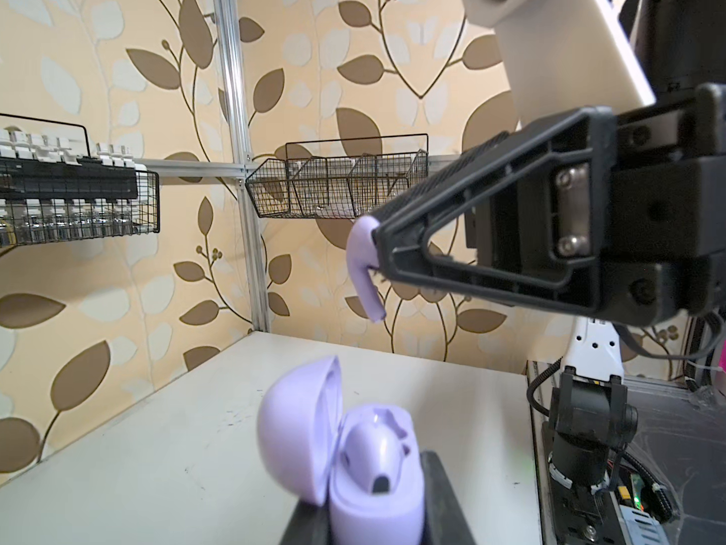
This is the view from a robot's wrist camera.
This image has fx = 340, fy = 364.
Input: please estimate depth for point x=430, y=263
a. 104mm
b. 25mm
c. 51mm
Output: a
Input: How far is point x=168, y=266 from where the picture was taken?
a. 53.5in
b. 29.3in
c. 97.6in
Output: b
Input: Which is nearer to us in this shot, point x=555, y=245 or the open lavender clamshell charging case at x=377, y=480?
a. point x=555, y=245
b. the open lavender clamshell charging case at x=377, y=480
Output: b
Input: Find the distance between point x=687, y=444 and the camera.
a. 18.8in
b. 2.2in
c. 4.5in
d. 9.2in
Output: a
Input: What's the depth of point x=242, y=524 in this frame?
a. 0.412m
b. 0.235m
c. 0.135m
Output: a
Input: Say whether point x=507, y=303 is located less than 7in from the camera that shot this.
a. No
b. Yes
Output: b
